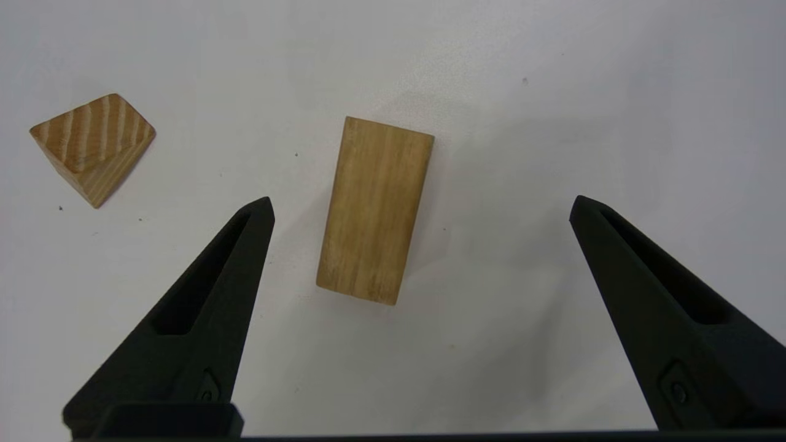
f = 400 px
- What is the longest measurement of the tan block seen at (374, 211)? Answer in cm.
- Judging from the image, the tan block seen at (374, 211) is about 5.8 cm long.
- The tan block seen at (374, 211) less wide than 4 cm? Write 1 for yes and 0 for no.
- 1
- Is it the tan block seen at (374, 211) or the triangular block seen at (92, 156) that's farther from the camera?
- Of the tan block seen at (374, 211) and the triangular block seen at (92, 156), the more distant from the viewpoint is the triangular block.
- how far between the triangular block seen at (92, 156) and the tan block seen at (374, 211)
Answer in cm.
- The triangular block seen at (92, 156) and the tan block seen at (374, 211) are 11.5 cm apart.
